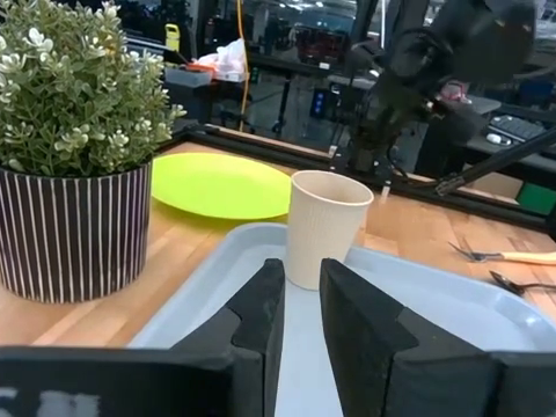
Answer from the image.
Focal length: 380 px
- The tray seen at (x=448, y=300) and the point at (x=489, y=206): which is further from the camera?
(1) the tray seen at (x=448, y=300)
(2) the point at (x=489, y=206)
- (2)
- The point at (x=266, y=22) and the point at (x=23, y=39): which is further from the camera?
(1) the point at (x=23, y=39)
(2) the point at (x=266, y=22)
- (2)
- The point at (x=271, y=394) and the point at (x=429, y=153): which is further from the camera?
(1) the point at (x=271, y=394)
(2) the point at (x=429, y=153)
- (2)
